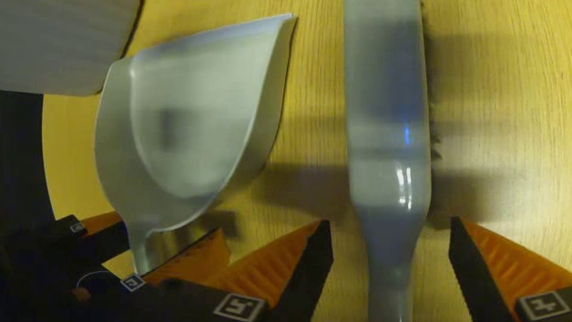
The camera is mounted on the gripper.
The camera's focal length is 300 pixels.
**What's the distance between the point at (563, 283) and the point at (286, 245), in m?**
0.101 m

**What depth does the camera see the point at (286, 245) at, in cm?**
11.4 cm

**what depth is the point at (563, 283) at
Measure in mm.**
53 mm

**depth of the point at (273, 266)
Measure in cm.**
9.9 cm

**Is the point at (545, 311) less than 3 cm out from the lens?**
No

